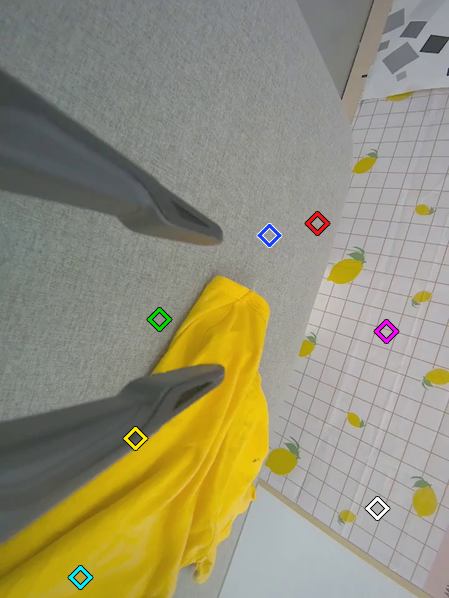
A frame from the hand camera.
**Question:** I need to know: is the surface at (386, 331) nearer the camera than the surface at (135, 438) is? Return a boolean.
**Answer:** False

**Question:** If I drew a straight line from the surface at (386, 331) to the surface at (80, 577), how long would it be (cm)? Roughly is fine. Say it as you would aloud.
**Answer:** Seventy-eight centimetres

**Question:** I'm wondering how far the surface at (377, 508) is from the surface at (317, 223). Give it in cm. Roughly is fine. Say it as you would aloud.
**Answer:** Seventy-four centimetres

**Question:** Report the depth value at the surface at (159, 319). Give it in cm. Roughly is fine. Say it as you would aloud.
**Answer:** Twenty-one centimetres

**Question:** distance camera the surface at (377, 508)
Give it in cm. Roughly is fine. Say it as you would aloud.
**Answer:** Seventy-one centimetres

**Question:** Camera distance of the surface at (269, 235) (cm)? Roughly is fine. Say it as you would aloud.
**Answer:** Twenty-eight centimetres

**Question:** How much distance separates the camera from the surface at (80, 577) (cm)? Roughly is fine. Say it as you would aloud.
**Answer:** Eighteen centimetres

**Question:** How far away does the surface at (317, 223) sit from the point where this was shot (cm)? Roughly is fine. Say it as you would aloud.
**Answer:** Thirty-five centimetres

